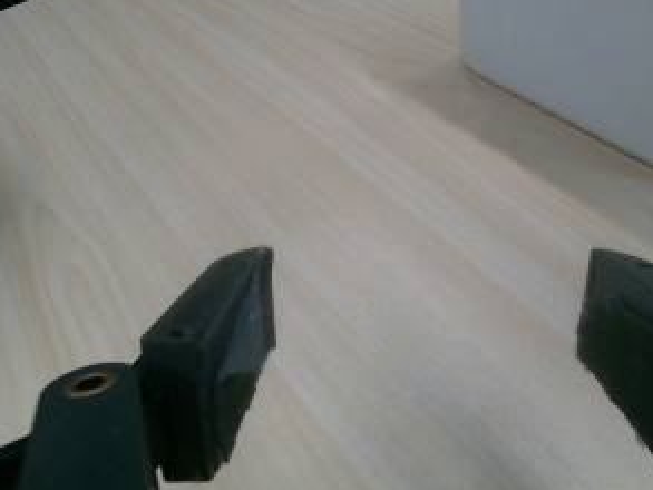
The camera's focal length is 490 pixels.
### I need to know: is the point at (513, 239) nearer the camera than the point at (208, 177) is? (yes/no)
yes

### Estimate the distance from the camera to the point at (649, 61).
The point at (649, 61) sits about 163 millimeters away.

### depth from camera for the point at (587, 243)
Somewhere near 179 millimeters.

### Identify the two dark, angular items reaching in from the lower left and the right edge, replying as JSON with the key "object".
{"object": "gripper fingers"}

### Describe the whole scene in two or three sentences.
A light wood-grain surface fills most of the view, with two black gripper fingers reaching in from the lower left and the right edge. Part of a plain, pale grey or white object with flat sides stands in the upper right corner and casts a soft shadow. The space between the fingers is empty.

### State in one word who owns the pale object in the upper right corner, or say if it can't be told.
Unknown

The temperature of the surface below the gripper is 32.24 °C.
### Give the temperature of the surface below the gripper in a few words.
32.24 °C

